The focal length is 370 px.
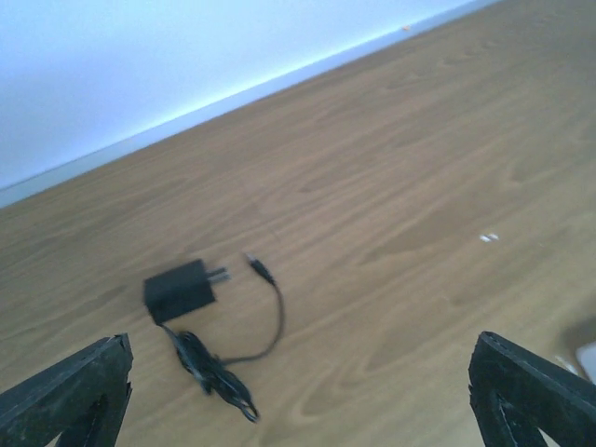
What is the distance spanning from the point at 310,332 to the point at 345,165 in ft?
0.57

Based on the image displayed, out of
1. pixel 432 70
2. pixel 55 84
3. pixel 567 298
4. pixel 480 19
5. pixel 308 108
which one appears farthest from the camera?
pixel 480 19

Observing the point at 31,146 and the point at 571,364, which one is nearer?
the point at 571,364

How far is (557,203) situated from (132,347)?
0.42 meters

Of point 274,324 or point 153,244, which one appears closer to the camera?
point 274,324

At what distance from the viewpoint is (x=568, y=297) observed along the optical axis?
1.059 feet

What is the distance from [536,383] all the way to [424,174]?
32.9cm

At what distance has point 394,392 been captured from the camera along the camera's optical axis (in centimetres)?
28.1

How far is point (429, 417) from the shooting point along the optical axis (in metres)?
0.27

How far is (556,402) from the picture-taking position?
6.3 cm

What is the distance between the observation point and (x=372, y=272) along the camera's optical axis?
324mm

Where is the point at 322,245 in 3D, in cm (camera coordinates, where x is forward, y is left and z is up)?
(33.3, -2.4, -1.6)

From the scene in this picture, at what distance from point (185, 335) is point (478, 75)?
443 mm

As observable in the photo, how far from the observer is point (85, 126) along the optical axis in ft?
1.10

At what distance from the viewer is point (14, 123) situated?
0.30m

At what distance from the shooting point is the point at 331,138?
1.278ft

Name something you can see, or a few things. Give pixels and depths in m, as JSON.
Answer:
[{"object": "black plug", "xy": [179, 291], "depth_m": 0.269}]

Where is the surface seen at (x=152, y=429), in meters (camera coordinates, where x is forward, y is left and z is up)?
(0.261, 0.104, -0.146)
